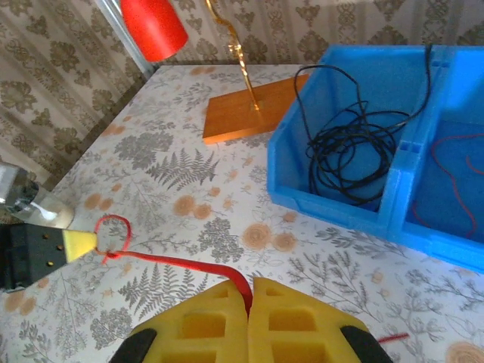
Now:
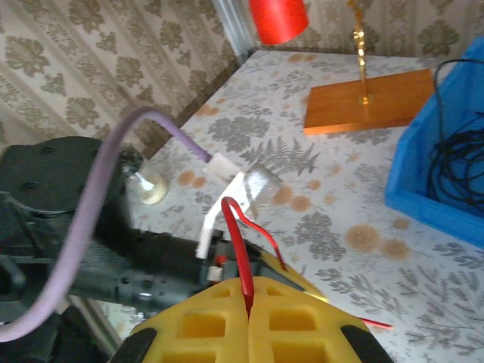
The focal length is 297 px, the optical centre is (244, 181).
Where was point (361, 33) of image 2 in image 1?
[238, 46]
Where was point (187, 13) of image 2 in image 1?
[80, 32]
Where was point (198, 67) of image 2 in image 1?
[101, 86]
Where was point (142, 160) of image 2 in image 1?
[37, 189]
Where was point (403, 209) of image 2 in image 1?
[286, 204]
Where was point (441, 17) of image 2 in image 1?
[311, 28]
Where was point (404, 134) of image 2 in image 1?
[273, 136]
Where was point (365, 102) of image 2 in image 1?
[256, 108]
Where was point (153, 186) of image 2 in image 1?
[55, 215]
